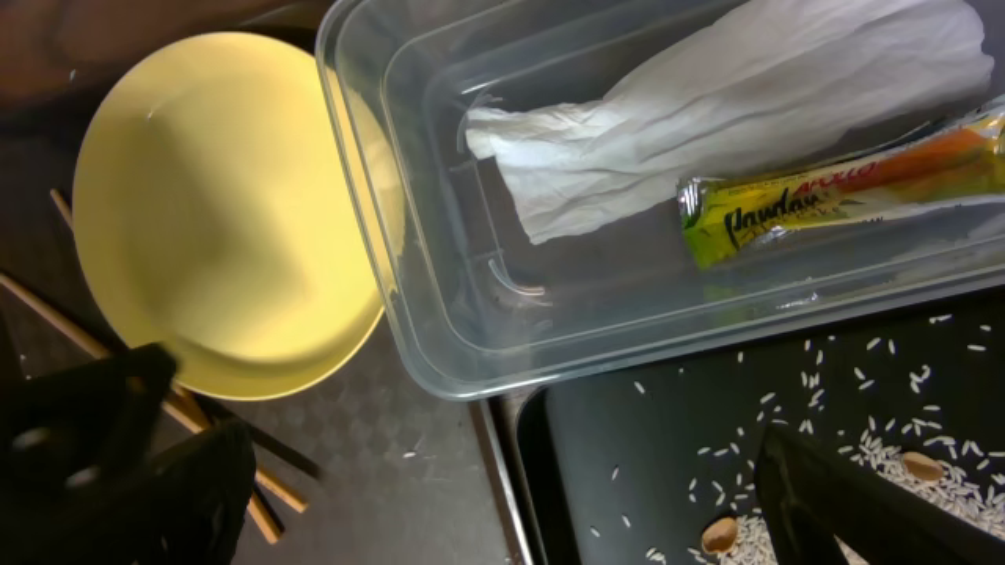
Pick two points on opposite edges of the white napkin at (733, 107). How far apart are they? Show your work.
Physical span ~ 6.4 cm
Edge pixels: (704, 29), (757, 170)
Span in the image = sqrt((757 - 704)**2 + (170 - 29)**2) = 151 px
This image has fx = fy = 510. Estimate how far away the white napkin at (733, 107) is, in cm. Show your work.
Depth = focal length * physical span / span in the image = 510 * 6.4 / 151 = 21.6 cm
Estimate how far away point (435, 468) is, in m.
0.276
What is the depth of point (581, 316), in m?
0.249
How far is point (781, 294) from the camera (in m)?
0.225
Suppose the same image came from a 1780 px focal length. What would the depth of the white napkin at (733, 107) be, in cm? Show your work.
Depth = focal length * physical span / span in the image = 1780 * 6.4 / 151 = 75.4 cm
